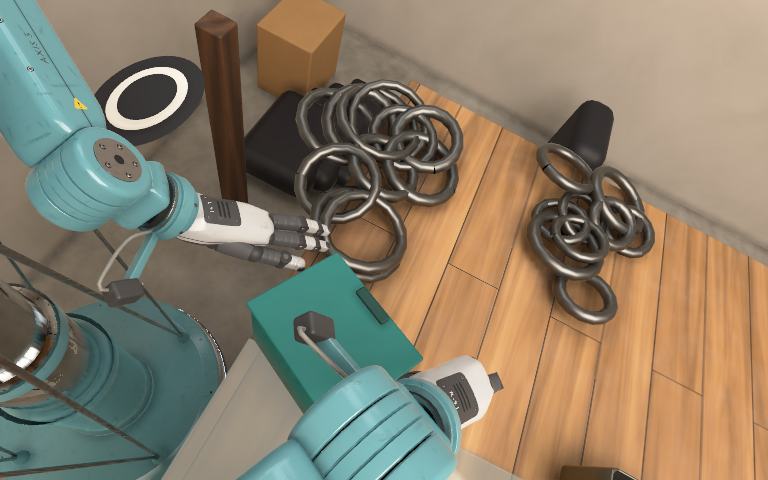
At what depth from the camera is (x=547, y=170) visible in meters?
0.748

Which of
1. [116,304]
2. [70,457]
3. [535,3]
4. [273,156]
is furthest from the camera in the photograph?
[535,3]

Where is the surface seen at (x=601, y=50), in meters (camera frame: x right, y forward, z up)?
(0.838, 1.679, 0.730)

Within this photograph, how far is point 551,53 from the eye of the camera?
1765mm

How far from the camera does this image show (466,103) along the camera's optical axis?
2035 millimetres

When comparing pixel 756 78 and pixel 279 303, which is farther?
pixel 756 78

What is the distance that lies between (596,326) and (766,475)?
1.038ft

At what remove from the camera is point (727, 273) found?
0.813m

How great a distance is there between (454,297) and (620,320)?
287 mm

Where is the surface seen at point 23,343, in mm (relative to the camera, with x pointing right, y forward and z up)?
(-420, 508, -121)

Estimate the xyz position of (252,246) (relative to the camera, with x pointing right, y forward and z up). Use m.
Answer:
(-0.144, 0.478, -0.007)

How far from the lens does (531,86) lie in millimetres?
1914

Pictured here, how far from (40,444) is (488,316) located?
0.937m

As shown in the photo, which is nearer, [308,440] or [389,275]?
[308,440]

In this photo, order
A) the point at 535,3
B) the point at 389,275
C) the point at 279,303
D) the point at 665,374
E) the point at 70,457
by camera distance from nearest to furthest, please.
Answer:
1. the point at 279,303
2. the point at 389,275
3. the point at 665,374
4. the point at 70,457
5. the point at 535,3

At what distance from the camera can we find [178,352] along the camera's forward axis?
1024 mm

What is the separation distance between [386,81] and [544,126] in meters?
1.538

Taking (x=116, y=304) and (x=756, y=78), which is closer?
(x=116, y=304)

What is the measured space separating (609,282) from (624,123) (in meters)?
1.432

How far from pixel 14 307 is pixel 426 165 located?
22.28 inches

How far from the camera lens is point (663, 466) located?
2.015 feet

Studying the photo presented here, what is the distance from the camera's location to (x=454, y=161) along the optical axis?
28.46 inches

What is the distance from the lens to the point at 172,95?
2.244ft
